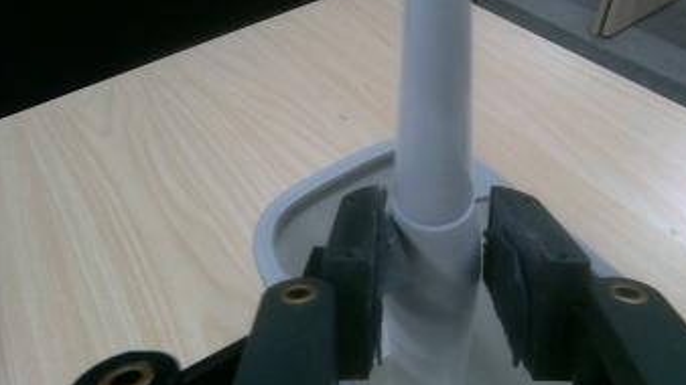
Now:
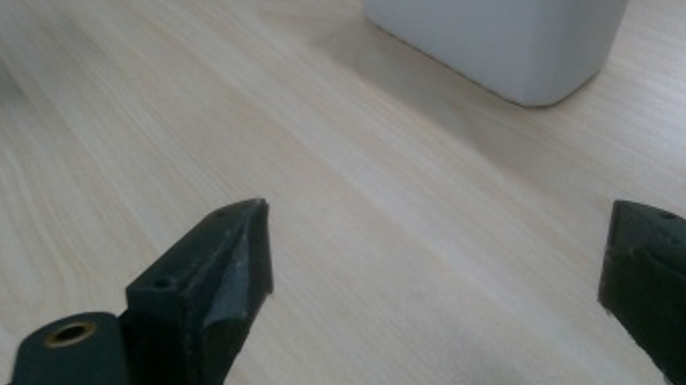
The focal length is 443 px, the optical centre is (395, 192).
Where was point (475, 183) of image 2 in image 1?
out of view
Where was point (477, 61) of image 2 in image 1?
out of view
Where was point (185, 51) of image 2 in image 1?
hidden
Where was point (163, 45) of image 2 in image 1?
[78, 359]
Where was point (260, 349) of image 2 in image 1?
out of view
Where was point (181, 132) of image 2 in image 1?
out of view
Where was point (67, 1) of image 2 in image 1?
[1, 238]
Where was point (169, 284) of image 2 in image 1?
on the gripper
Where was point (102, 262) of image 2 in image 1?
out of view
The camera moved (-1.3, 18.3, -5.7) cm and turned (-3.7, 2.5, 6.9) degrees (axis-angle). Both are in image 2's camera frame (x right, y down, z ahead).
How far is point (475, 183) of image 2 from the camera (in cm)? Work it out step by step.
Same point in image 1: out of view, so can't triangulate
Depth by eye ≈ 19.8 cm
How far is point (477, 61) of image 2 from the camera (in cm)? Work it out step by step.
Same point in image 1: out of view, so can't triangulate
Depth by eye ≈ 21.7 cm
